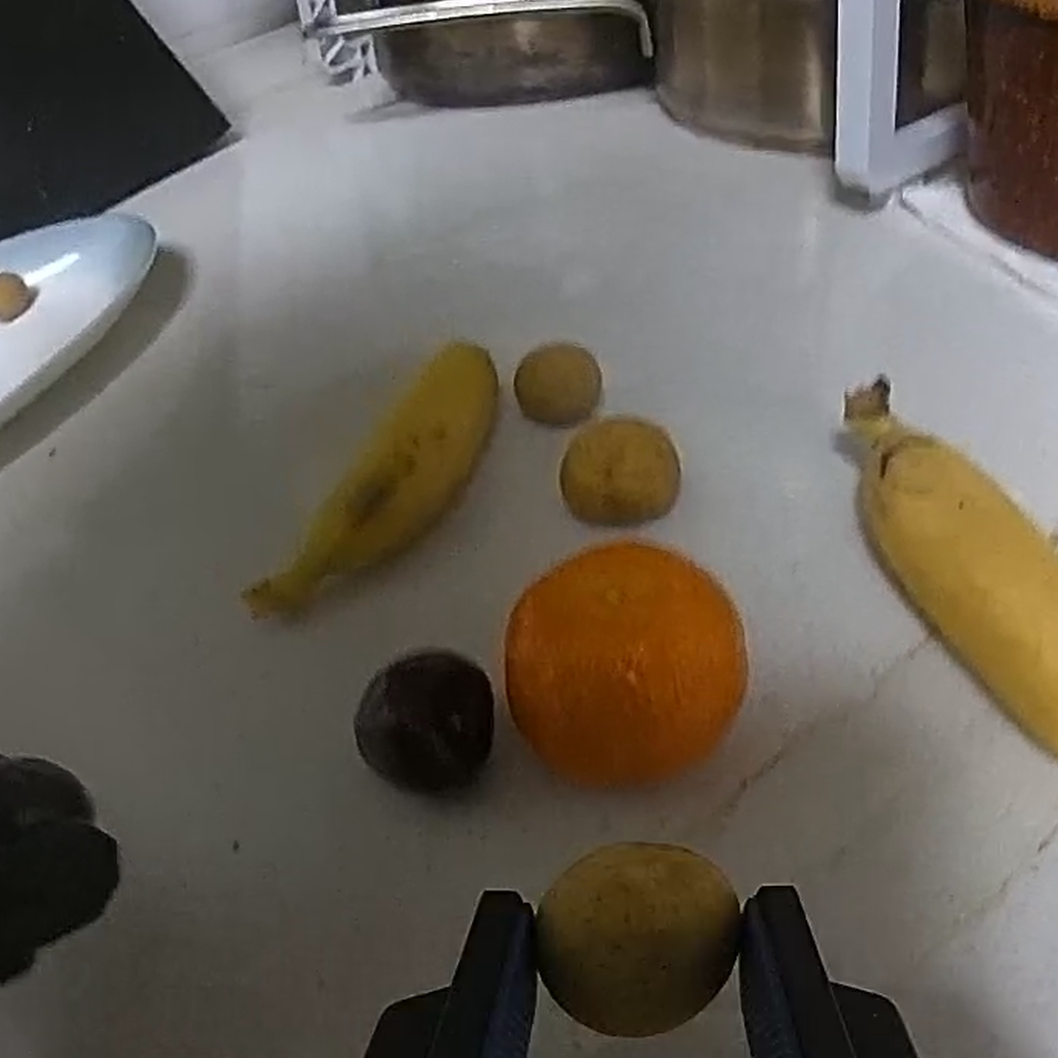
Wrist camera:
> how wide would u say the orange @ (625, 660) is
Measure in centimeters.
4.4 cm
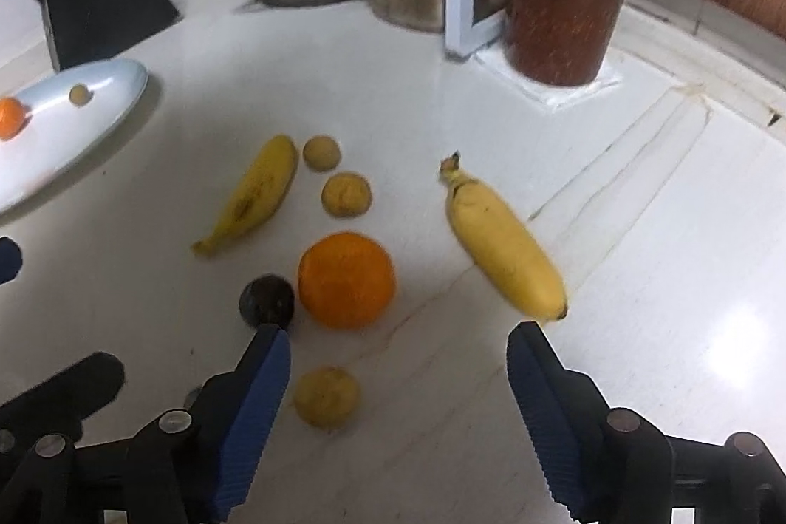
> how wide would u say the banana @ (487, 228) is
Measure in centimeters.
3.1 cm
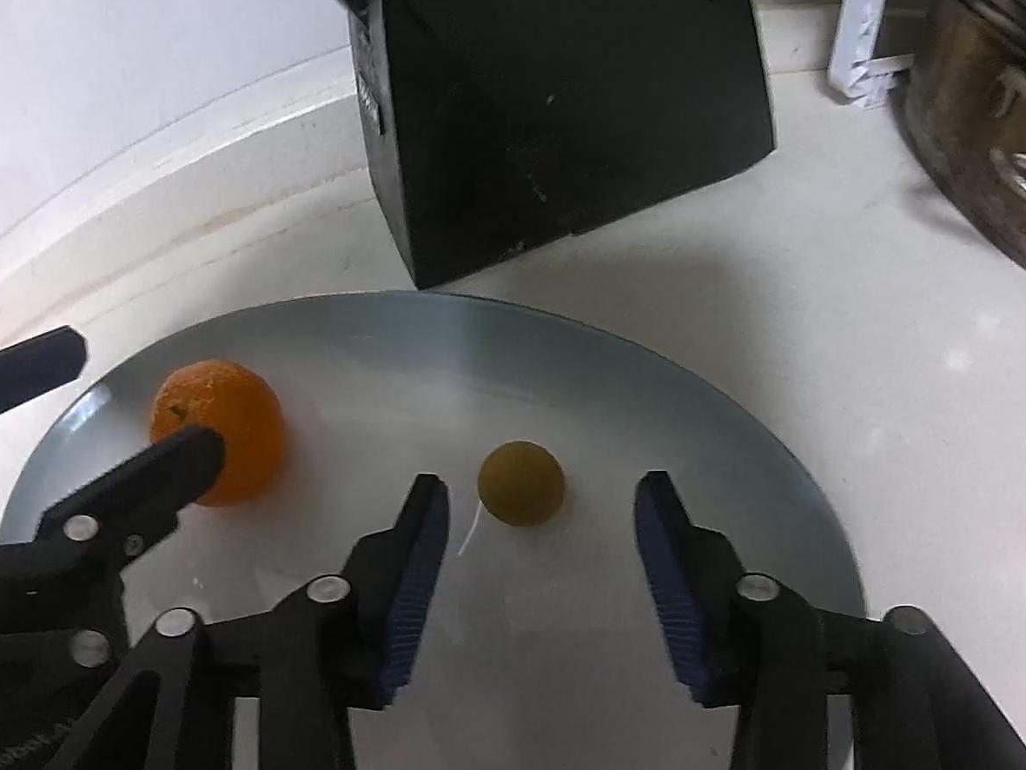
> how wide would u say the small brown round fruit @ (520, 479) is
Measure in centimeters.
2.3 cm
